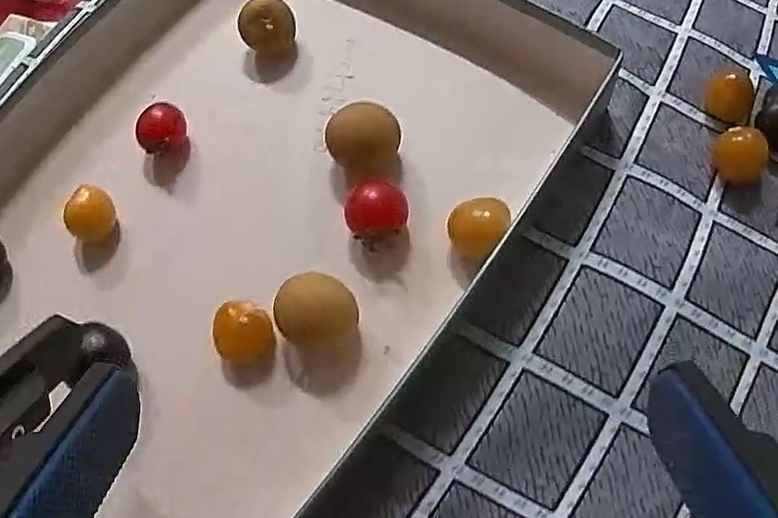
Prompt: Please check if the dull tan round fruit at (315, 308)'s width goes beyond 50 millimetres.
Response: No

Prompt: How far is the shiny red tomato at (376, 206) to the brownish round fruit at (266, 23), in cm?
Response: 10.5 centimetres

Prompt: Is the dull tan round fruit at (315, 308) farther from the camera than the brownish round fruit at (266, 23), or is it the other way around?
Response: The brownish round fruit

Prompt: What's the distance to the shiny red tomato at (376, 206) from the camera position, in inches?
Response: 8.0 inches

